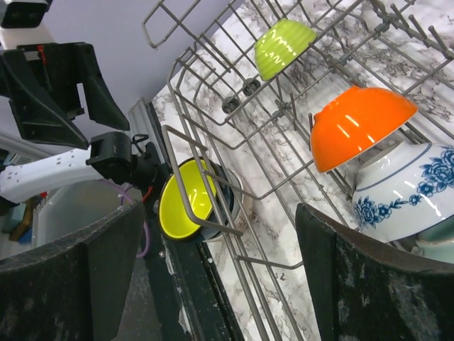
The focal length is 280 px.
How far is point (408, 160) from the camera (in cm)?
22.1
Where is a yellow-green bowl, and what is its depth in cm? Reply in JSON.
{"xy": [278, 47], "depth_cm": 39.3}
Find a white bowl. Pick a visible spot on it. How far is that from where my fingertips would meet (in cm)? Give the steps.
Where the fingertips would meet: at (218, 209), depth ≈ 14.9 cm
White bowl: at (404, 193), depth ≈ 21.4 cm
Ahead = object depth - fingertip depth = 21.4 - 14.9 = 6.5 cm
Right of the fingertips ≈ 14.2 cm
Down from the fingertips ≈ -0.3 cm
Straight-line distance = √(ahead² + right² + down²) = √(6.5² + 14.2² + (-0.3)²) = 15.6 cm
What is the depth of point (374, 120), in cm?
25.3
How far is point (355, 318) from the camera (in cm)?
7.8
